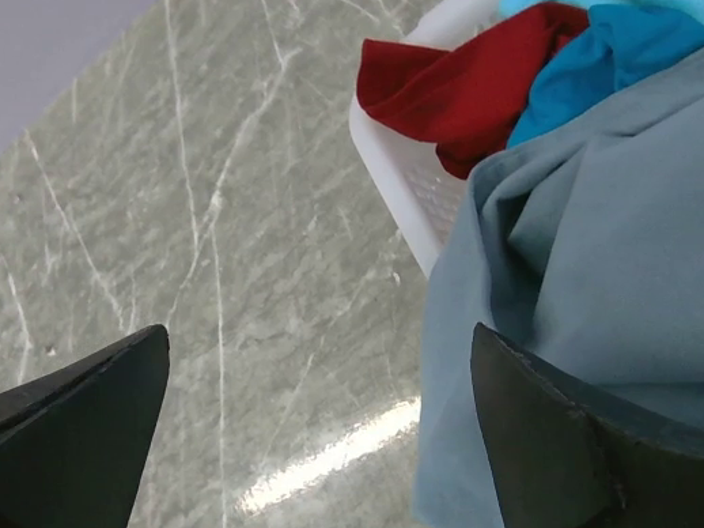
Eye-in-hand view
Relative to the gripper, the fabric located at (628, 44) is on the right.
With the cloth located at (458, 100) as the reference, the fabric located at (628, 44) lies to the right in the picture.
